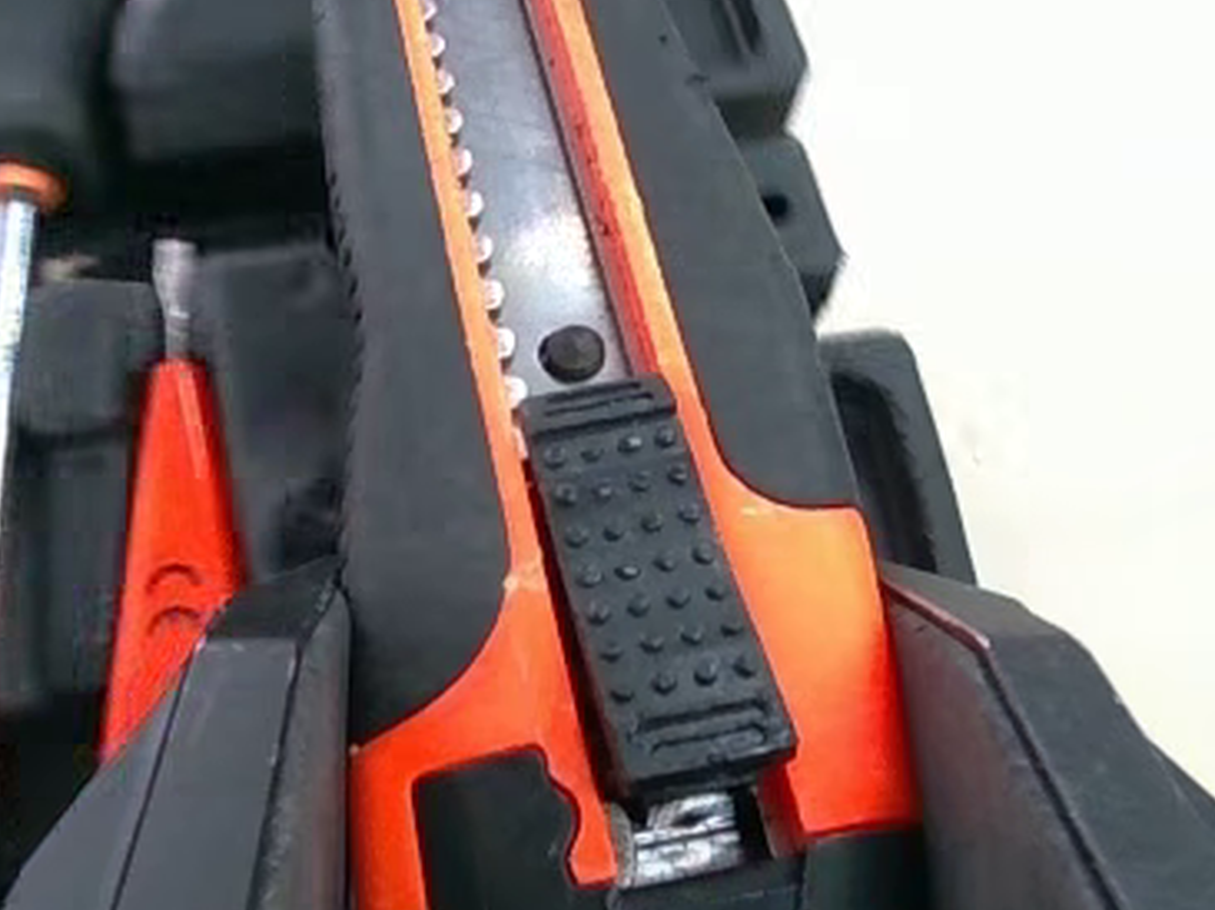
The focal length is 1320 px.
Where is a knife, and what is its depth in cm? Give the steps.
Position in the image: (585, 496)
Edges: (346, 507), (853, 480)
Size in pixels = √((853 − 346)² + (507 − 480)²) = 508 px
True size ≈ 3.5 cm
Distance = focal length × true size ÷ size in pixels = 1320 × 3.5 ÷ 508 = 9.1 cm
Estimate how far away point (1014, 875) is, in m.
0.068
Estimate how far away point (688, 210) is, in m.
0.102
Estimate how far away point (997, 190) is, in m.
0.181
